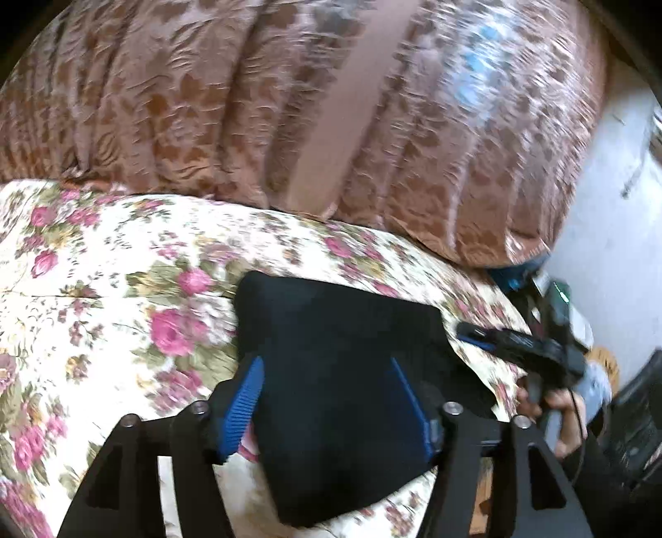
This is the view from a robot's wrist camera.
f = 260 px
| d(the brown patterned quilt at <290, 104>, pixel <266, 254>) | 32.2 centimeters |
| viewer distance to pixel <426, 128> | 48.7 centimeters |
